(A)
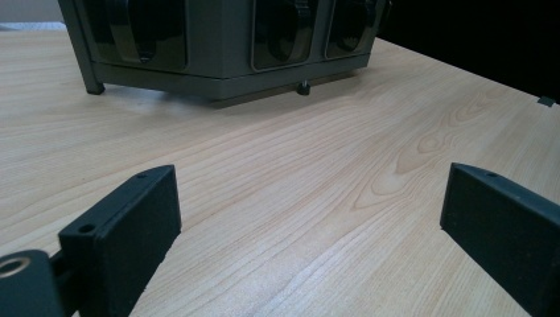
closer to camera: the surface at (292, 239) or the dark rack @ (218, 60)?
surface at (292, 239)
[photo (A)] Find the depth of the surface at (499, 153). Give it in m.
0.33
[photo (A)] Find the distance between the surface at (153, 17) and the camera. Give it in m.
0.24
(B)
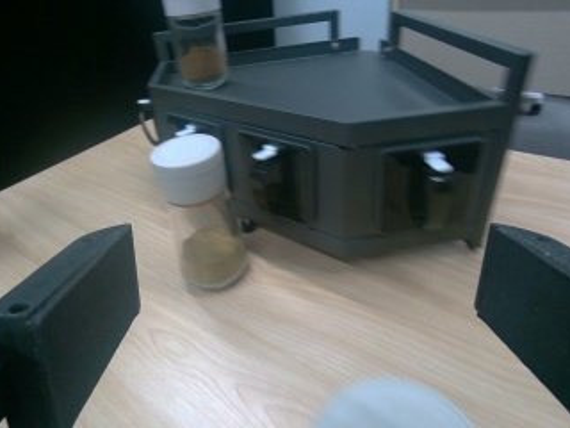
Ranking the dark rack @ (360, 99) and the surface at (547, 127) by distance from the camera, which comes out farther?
surface at (547, 127)
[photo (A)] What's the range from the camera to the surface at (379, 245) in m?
0.20
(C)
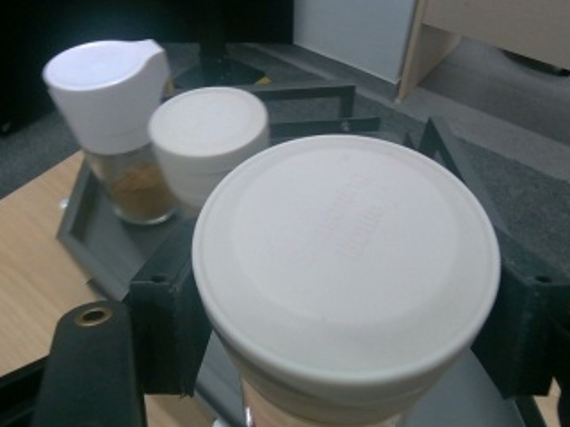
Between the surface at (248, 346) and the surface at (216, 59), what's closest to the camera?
surface at (248, 346)
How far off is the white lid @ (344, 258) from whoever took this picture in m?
0.07
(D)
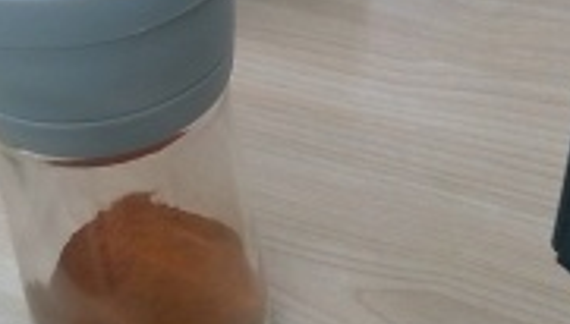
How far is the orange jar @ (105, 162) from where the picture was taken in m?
0.13
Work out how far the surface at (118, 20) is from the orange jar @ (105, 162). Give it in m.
0.03
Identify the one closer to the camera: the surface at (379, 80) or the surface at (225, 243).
surface at (225, 243)
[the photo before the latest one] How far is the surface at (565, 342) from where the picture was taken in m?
0.07
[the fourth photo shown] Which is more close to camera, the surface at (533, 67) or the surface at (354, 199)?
surface at (354, 199)
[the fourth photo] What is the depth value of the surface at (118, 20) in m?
0.11
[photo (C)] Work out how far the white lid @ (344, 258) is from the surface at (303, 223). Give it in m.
0.01
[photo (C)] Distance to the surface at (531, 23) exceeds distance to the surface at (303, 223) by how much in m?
1.18
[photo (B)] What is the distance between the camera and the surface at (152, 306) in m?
0.34
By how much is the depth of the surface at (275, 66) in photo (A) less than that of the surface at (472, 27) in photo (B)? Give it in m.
1.22
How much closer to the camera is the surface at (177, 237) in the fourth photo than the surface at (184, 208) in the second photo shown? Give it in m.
0.16
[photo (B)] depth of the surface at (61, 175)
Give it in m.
0.60
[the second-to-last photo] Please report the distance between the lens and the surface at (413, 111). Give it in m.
1.74
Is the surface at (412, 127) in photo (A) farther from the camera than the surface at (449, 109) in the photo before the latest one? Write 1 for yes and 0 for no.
0
